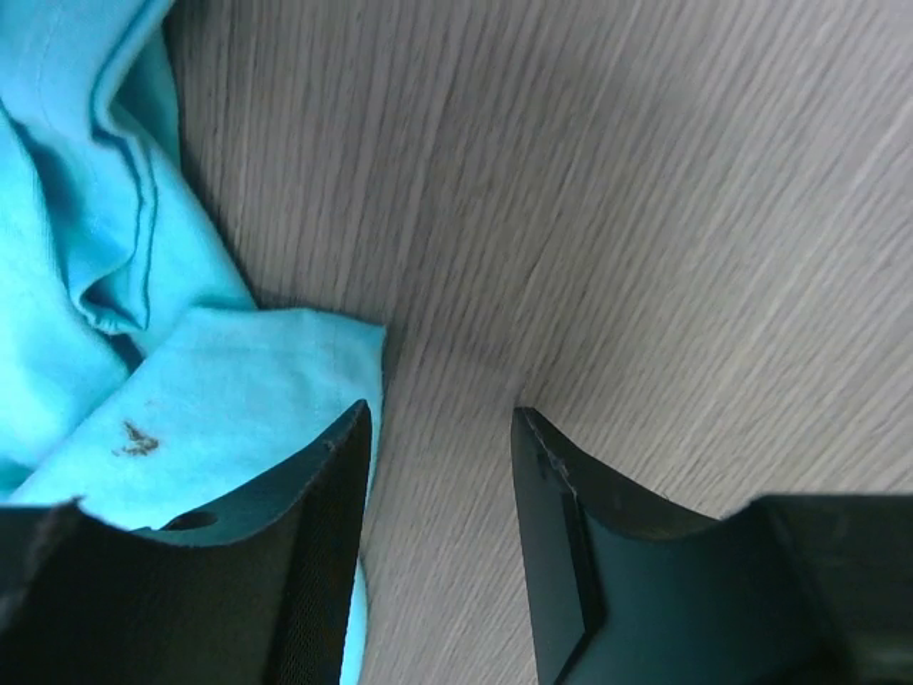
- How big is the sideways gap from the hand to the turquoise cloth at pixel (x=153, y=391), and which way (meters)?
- left 0.080 m
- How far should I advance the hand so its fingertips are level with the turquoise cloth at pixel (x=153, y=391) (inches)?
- around 0.3 in
